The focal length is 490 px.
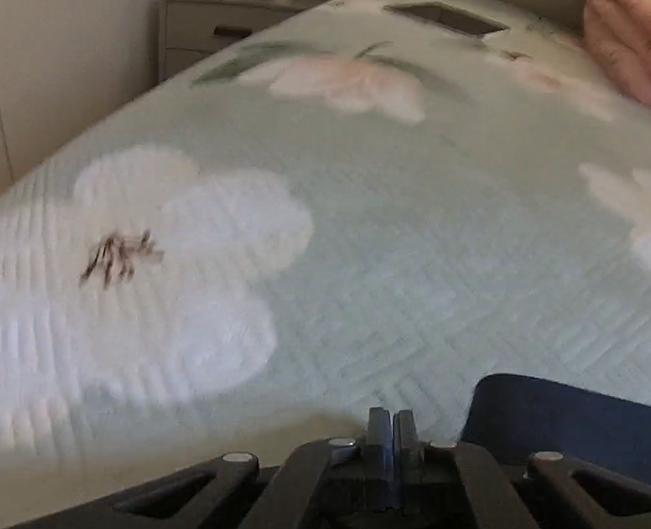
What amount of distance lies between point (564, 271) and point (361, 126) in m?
0.180

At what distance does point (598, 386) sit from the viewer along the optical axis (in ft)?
0.589

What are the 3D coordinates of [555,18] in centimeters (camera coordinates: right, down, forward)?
(56.0, -64.4, 100.8)

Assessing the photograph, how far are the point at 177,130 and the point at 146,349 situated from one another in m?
0.187

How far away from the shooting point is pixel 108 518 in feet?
0.222

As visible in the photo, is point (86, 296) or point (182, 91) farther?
point (182, 91)

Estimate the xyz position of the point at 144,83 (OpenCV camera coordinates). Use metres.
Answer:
(-0.545, -0.531, 1.280)

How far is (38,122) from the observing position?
0.926 metres

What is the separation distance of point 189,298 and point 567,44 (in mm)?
1025

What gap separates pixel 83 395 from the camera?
152mm

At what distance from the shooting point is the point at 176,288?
0.646 ft

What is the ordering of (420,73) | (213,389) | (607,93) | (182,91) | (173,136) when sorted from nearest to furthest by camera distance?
(213,389)
(173,136)
(182,91)
(420,73)
(607,93)

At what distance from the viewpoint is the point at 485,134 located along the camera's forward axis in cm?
36.6

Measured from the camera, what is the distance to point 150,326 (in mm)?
180

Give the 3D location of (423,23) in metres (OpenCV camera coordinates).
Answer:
(0.146, -0.395, 0.699)

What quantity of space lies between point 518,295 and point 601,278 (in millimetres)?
65

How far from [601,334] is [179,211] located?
22.0 cm

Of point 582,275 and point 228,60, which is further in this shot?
point 228,60

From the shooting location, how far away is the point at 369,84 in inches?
16.44

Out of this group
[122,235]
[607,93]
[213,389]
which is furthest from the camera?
[607,93]

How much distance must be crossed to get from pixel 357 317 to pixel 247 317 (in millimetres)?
45

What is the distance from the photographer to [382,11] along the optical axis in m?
0.727

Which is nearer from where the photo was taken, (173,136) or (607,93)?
(173,136)
